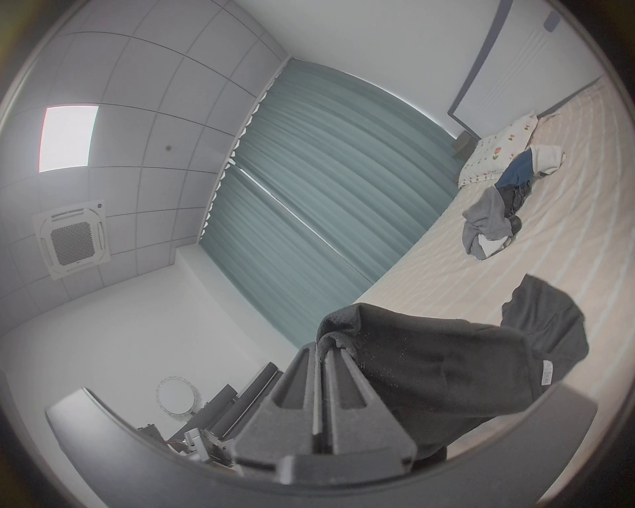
Q: Estimate how far point column 243, row 256 lies from point column 366, row 151 in the physical scene. [meters] Leave out the unit.
A: 2.14
Q: Not the pixel distance, the real one: how far is point column 231, row 233 from point column 233, row 133, in meters? Leave out the unit.
A: 1.45
Q: For point column 441, row 268 and point column 240, row 157, which is farther from the camera?
A: point column 240, row 157
Q: So how much further back is point column 233, row 133 than point column 366, row 151, then, in meters? Leave out the unit.
A: 0.37
Q: How far is point column 240, row 157 to point column 427, row 285, in meters? Leave out the unit.
A: 2.56
Q: From where the camera is, is point column 231, row 233 the more distant one compared to point column 427, row 285?
A: Yes.
Q: Determine whether point column 243, row 256 is positioned at a distance of less than 5 metres from the camera.
A: Yes.
